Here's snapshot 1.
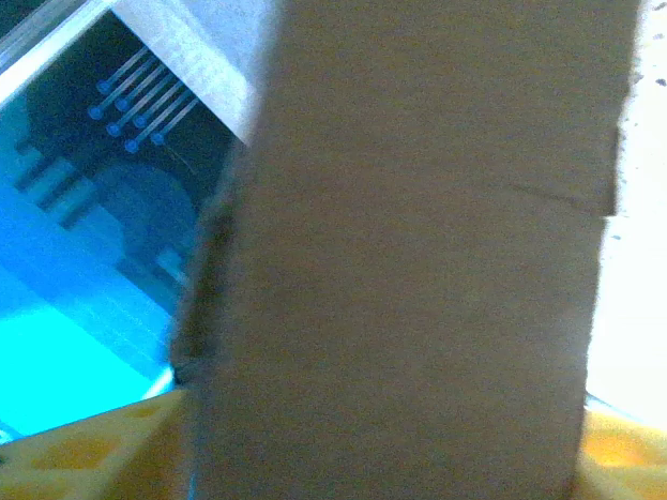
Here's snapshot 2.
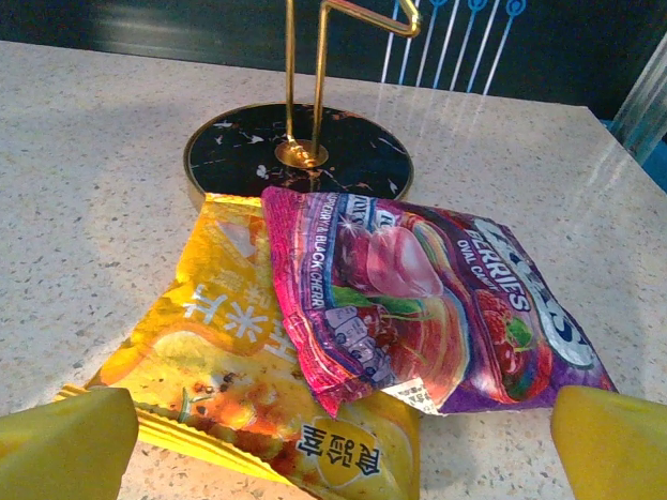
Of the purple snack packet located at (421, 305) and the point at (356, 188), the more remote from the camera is the point at (356, 188).
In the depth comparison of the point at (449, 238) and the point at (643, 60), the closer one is the point at (449, 238).
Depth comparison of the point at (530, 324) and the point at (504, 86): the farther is the point at (504, 86).
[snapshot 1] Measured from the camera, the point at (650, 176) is 12 centimeters away.
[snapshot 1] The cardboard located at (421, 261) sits 6 centimeters from the camera.
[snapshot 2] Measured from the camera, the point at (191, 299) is 17 centimeters away.
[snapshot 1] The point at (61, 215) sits 67 centimeters from the camera.
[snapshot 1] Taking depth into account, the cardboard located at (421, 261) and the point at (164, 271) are 72 centimeters apart.
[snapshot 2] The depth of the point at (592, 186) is 34 centimeters.
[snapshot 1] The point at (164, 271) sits 72 centimeters from the camera.
